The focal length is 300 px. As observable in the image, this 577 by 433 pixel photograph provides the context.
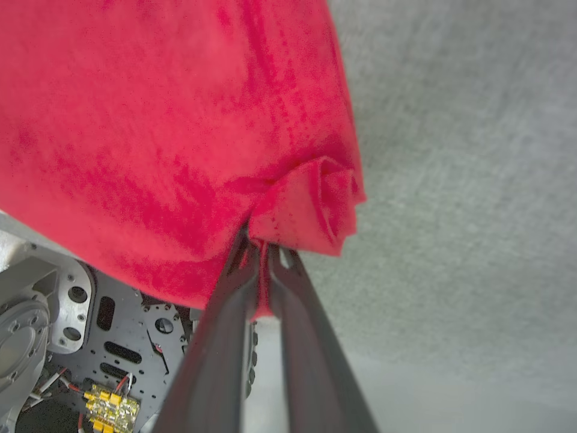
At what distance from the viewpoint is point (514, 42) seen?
0.289ft

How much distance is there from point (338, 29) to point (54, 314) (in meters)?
0.477

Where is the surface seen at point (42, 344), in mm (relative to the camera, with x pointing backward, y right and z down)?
(-341, -318, 166)

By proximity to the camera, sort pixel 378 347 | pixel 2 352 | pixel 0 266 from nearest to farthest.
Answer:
pixel 378 347 → pixel 2 352 → pixel 0 266

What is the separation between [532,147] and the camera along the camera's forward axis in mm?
99

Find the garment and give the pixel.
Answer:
[116,120]

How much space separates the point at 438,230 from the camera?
11.2cm

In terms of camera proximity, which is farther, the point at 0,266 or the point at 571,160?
the point at 0,266

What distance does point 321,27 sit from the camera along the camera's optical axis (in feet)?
0.287

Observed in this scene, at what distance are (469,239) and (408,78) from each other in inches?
2.41

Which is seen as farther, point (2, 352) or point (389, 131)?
point (2, 352)

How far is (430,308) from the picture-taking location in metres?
0.124

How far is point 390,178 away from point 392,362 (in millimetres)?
87

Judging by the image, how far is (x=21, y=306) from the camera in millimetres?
295

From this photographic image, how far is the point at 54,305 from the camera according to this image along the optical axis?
36.2 centimetres

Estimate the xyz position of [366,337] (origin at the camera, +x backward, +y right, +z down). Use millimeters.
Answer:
(-133, 34, 53)

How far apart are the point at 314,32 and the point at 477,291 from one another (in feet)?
0.363

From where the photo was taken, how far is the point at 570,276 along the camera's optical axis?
0.375ft
